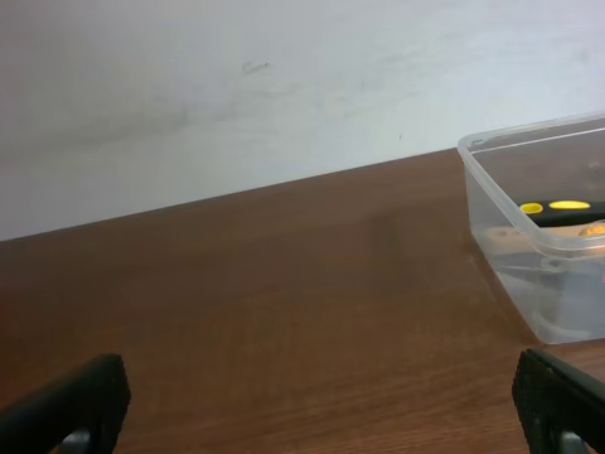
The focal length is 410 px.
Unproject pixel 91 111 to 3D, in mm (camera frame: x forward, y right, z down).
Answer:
(580, -292, -160)

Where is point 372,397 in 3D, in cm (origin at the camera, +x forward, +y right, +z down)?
(27.8, 4.8, 11.7)

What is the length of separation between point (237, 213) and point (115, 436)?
489 mm

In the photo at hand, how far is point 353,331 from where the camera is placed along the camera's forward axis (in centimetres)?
33.5

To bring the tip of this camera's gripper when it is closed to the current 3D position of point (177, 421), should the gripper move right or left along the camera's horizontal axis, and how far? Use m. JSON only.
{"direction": "left", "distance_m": 0.094}

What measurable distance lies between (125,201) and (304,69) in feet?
1.112

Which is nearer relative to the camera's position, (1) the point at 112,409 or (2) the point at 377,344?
(1) the point at 112,409

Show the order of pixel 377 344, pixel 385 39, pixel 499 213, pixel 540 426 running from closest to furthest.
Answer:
pixel 540 426 → pixel 499 213 → pixel 377 344 → pixel 385 39

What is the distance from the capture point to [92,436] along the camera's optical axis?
3.34 inches

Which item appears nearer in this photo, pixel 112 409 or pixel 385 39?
pixel 112 409

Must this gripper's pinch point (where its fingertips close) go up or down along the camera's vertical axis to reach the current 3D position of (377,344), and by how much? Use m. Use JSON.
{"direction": "down", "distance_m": 0.058}

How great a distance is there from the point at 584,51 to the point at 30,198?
836mm

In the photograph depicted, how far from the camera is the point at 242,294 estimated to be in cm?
41.3

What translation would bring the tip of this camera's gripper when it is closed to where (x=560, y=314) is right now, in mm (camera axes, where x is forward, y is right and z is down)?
(159, 162, 23)

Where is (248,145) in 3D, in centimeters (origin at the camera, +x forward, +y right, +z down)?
(60.6, -7.7, -11.9)

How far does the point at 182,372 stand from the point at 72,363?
11.8cm

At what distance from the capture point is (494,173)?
0.381 m

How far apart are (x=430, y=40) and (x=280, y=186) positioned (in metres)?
0.290

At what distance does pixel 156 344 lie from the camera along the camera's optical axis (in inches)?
14.81

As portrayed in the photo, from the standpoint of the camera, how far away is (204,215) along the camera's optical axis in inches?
23.41

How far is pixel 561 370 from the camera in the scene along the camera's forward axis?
76 mm

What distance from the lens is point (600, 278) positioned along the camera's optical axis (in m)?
0.234

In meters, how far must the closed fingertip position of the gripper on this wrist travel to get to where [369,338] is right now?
0.241

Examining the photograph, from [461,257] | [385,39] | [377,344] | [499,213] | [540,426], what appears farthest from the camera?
[385,39]

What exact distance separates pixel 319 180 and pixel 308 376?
1.172ft

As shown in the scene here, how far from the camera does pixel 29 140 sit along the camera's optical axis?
600mm

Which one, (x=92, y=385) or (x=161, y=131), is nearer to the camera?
(x=92, y=385)
